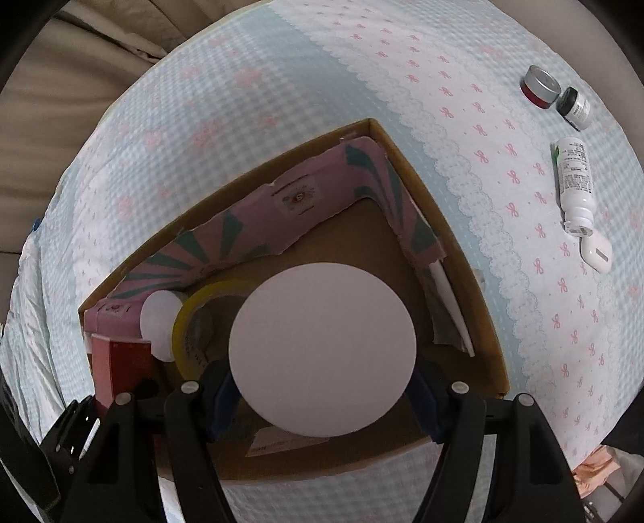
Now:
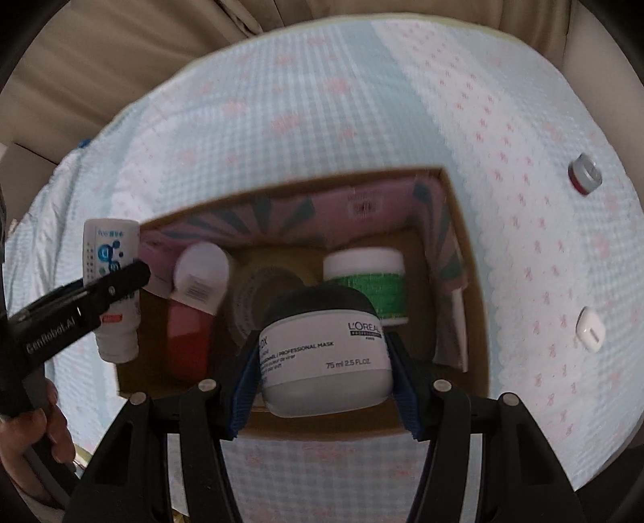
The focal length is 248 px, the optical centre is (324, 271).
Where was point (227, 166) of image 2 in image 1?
[160, 201]
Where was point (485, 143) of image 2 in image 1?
[421, 82]
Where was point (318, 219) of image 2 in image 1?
[253, 228]
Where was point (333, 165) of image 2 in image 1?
[261, 160]
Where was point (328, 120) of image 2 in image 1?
[245, 115]
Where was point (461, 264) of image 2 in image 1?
[431, 230]
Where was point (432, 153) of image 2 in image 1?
[365, 111]
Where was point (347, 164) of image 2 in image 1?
[276, 154]
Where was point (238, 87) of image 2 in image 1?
[153, 116]
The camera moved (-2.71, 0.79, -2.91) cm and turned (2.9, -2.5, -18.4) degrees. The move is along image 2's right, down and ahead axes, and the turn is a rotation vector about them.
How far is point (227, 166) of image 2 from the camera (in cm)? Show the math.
In image 1: (160, 201)
Lens distortion: too large to triangulate
Estimated depth ≈ 29.5 cm
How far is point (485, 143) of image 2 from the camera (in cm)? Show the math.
In image 1: (421, 82)
Lens distortion: too large to triangulate
Estimated depth ≈ 23.1 cm
